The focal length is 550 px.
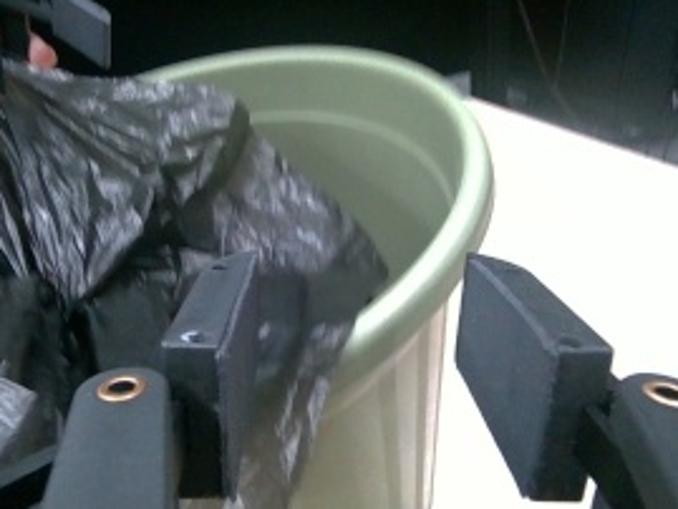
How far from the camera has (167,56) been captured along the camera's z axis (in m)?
1.16

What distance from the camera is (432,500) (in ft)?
0.90

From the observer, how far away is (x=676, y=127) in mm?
1644

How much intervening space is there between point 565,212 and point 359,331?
37.0 cm

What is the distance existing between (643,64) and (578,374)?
1720 mm

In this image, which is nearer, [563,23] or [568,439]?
[568,439]

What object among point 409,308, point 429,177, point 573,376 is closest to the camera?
point 573,376

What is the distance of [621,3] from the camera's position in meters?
1.43

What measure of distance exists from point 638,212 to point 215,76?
0.34 metres

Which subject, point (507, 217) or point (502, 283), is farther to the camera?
point (507, 217)

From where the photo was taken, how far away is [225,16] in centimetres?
119.0

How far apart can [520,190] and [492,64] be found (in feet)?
4.12

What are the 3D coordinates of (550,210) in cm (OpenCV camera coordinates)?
(17.0, -3.6, 45.3)

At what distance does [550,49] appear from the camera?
5.217 ft

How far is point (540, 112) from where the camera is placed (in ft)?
5.67

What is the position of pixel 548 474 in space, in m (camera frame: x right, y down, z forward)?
(0.026, 0.028, 0.071)

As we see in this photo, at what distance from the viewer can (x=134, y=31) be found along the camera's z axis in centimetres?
109.4

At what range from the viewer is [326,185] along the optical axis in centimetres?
28.6

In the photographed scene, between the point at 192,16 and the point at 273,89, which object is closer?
the point at 273,89

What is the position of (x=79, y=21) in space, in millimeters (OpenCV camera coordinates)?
(-124, -112, 254)

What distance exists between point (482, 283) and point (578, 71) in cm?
172.9

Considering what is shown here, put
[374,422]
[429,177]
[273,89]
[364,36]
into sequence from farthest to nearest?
[364,36] > [273,89] > [429,177] > [374,422]
